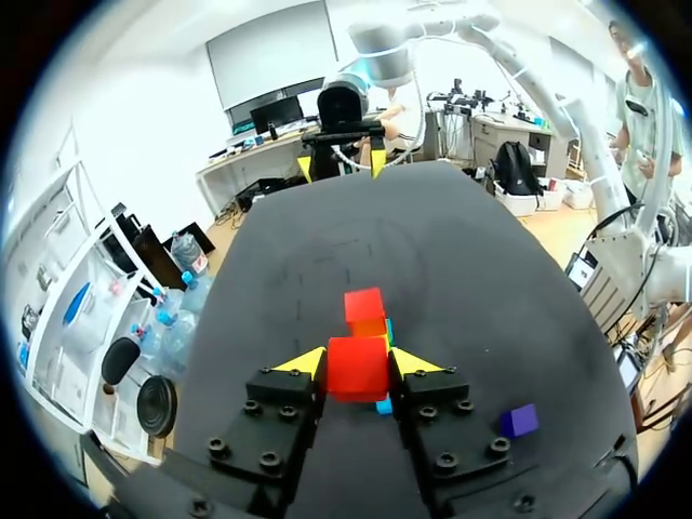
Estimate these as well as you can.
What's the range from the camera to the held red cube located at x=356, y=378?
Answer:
0.100 m
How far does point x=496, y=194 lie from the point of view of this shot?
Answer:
1.619 m
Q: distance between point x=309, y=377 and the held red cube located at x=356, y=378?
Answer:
0.031 m
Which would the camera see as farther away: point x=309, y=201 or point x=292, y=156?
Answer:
Point x=292, y=156
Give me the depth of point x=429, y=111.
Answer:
2.077 m
